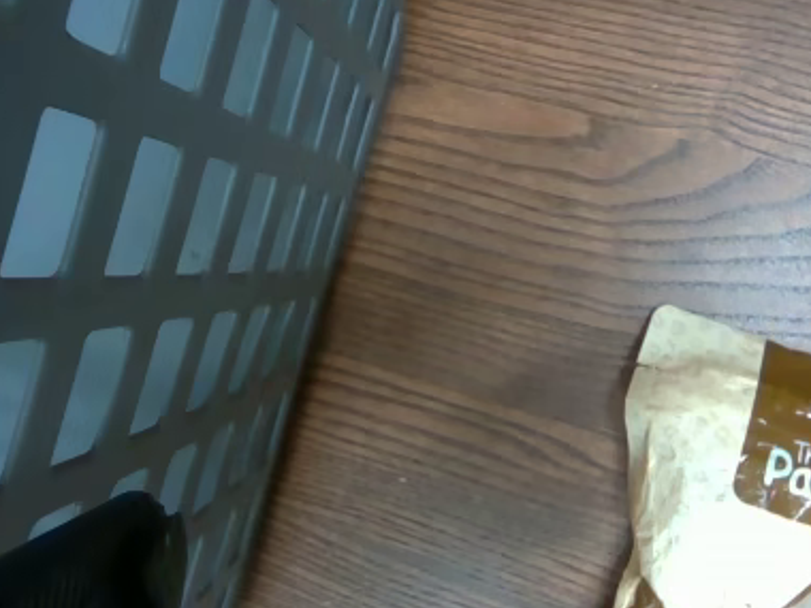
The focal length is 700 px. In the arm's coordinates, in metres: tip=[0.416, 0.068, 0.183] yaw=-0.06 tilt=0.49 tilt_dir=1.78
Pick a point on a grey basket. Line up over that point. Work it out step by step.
Grey basket: pixel (105, 67)
Spot straight below the gripper: (566, 382)
Error right in the image: about -0.065 m
Error up in the image: about 0.069 m
Image right, in the arm's axes = (cos(yaw), sin(yaw)) = (cos(-0.06), sin(-0.06)) = (0.998, -0.060)
Image up, in the arm's axes = (-sin(yaw), cos(yaw)) = (0.060, 0.998)
Move = error right * image right + error up * image up = -0.065 * (0.998, -0.060) + 0.069 * (0.060, 0.998) = (-0.061, 0.073) m
New position = tip + move = (0.416, 0.068) + (-0.061, 0.073) = (0.355, 0.141) m
Length of the move = sqrt((-0.061)^2 + 0.073^2) = 0.095 m
Lined up before moving (within 0.02 m)? 0.095 >= 0.02, so no
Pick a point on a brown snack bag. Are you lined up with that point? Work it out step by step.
Brown snack bag: pixel (784, 438)
Spot straight below the gripper: (566, 382)
Error right in the image: about 0.078 m
Error up in the image: about -0.014 m
Image right, in the arm's axes = (cos(yaw), sin(yaw)) = (cos(-0.06), sin(-0.06)) = (0.998, -0.060)
Image up, in the arm's axes = (-sin(yaw), cos(yaw)) = (0.060, 0.998)
Move = error right * image right + error up * image up = 0.078 * (0.998, -0.060) + (-0.014) * (0.060, 0.998) = (0.077, -0.019) m
New position = tip + move = (0.416, 0.068) + (0.077, -0.019) = (0.493, 0.049) m
Length of the move = sqrt(0.077^2 + (-0.019)^2) = 0.079 m
Lined up (within 0.02 m)? 0.079 >= 0.02, so no
